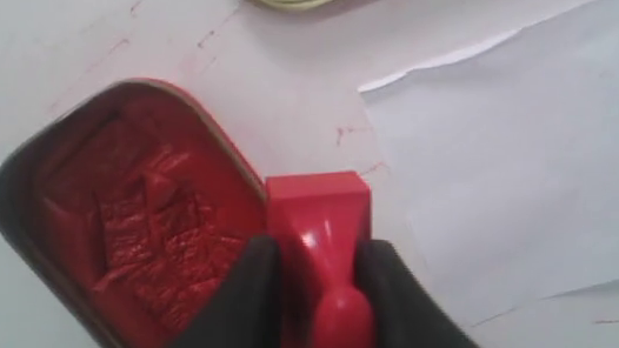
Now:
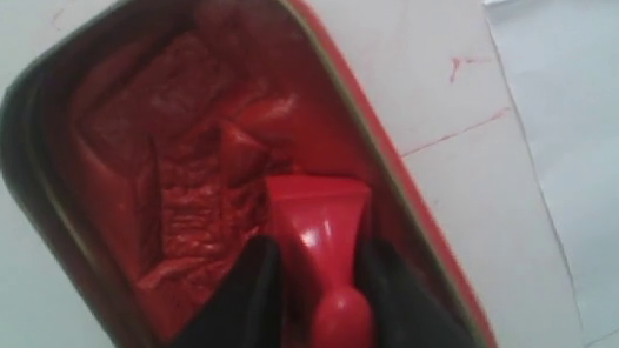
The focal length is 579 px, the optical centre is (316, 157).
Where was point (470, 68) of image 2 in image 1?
[351, 135]
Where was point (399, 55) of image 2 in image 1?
[298, 128]
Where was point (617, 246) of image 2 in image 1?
[468, 263]
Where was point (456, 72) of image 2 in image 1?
[340, 138]
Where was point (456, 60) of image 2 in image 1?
[340, 129]
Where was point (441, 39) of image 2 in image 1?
[328, 116]
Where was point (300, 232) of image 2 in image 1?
moved
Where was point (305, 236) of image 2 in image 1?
moved
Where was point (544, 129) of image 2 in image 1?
[408, 179]
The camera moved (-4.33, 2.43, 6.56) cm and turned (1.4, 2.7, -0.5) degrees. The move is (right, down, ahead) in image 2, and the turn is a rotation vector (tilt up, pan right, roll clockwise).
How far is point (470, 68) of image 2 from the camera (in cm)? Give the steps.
In image 1: (351, 135)
Lens distortion: small
Without the rotation = (351, 135) rotated by (-1.4, -2.7, 0.5) degrees = (324, 149)
Parallax in x = 324 - 470 = -146 px
Pixels from centre = 324 - 316 = 8 px
Depth = (focal length * move right - pixels from centre * move ahead) / parallax = (579 * (-4.33) - 8 * 6.56) / (-146) = (-2507.07 - 52.48) / (-146) = -2559.55 / (-146) = 17.5 cm
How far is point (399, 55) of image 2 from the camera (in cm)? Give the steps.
In image 1: (298, 128)
Lens distortion: small
Without the rotation = (298, 128) rotated by (-1.4, -2.7, 0.5) degrees = (271, 142)
Parallax in x = 271 - 399 = -128 px
Pixels from centre = 271 - 316 = -45 px
Depth = (focal length * move right - pixels from centre * move ahead) / parallax = (579 * (-4.33) - (-45) * 6.56) / (-128) = (-2507.07 - (-295.2)) / (-128) = -2211.87 / (-128) = 17.3 cm
